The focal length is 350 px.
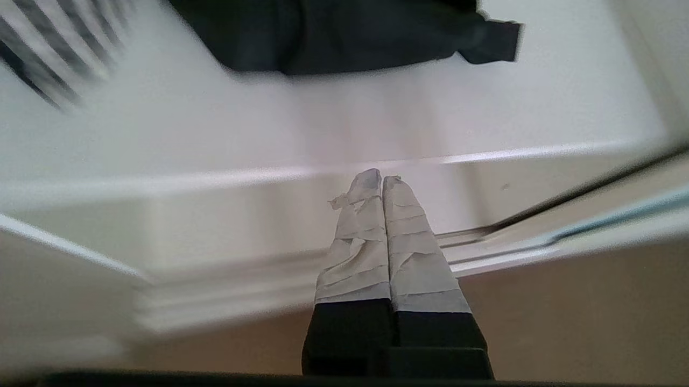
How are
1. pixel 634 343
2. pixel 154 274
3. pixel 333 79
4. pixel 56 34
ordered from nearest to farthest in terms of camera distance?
pixel 56 34
pixel 333 79
pixel 154 274
pixel 634 343

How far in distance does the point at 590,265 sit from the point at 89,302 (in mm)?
1200

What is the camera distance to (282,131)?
13.49 inches

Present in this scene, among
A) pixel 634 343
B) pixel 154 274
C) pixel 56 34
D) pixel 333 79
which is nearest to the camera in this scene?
pixel 56 34

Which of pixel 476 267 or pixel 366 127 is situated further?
pixel 476 267

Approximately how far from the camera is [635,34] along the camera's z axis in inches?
20.56

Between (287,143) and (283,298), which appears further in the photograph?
(283,298)

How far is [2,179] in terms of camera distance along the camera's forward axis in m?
0.28

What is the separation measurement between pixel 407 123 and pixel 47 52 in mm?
329

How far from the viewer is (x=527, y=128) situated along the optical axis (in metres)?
0.41

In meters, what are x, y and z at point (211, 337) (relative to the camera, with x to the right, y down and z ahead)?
(-0.278, 0.291, 0.718)

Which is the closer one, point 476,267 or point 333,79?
point 333,79

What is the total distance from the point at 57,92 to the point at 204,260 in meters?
0.45

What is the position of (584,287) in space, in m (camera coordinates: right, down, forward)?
(0.682, 0.257, 0.986)

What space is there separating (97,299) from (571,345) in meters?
1.06

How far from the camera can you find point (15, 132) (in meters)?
0.29

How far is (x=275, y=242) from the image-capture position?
74.6cm

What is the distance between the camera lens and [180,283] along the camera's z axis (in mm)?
675

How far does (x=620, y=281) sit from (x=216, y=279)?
3.746 feet

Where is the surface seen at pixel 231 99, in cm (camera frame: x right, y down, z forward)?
(-11.3, -9.7, 34.5)

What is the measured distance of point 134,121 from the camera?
31.5 cm

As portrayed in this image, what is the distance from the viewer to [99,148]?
30.0 cm

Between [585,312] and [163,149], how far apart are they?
1113 millimetres
